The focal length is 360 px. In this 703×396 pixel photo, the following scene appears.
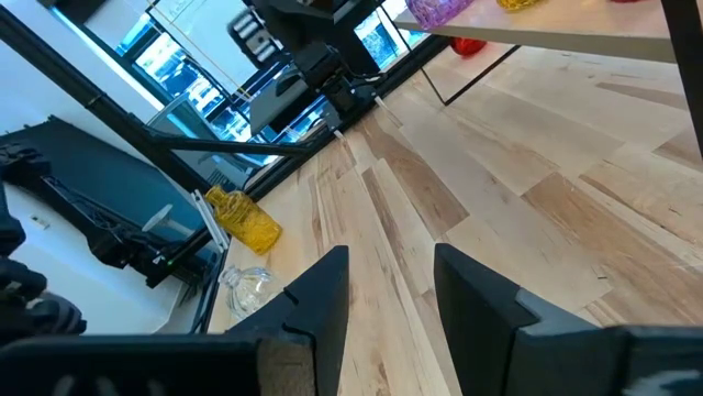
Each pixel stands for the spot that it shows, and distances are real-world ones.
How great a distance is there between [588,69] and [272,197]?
589 millimetres

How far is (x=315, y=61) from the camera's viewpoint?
2.241ft

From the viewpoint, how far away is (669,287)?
0.205 meters

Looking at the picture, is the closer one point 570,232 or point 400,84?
point 570,232

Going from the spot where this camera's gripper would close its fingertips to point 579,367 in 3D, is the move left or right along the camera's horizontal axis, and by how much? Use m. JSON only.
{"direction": "right", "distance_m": 0.018}

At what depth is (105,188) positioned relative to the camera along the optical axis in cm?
282.6

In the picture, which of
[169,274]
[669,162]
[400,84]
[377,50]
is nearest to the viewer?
[669,162]

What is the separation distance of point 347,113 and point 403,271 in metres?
0.467

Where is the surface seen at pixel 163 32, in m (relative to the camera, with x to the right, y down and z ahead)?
(-1.723, -1.462, 3.104)

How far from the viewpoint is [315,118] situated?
0.877 m

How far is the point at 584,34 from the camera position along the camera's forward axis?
168mm

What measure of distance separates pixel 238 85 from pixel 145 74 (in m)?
0.866

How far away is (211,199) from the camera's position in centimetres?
56.3

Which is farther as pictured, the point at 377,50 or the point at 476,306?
the point at 377,50

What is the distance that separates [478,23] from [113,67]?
12.473ft

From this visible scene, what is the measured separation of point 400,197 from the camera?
0.449m

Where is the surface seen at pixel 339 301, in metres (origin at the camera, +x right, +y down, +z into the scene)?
(-0.004, 0.023, 0.080)

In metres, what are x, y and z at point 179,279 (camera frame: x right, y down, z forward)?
(-1.670, 0.752, 3.298)

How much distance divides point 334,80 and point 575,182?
1.729 feet

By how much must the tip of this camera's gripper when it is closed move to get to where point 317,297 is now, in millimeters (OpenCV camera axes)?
(-19, 1, -38)

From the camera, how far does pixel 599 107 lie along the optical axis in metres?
0.337

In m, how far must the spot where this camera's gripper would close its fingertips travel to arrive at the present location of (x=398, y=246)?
0.281

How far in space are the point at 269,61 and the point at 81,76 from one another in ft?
1.598

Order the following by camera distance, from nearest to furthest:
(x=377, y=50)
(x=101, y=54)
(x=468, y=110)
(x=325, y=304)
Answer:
(x=325, y=304)
(x=468, y=110)
(x=377, y=50)
(x=101, y=54)

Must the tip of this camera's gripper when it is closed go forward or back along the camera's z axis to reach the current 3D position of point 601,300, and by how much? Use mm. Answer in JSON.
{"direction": "forward", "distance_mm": 114}

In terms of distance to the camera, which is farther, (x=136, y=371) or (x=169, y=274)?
(x=169, y=274)

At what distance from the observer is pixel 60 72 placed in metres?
0.617
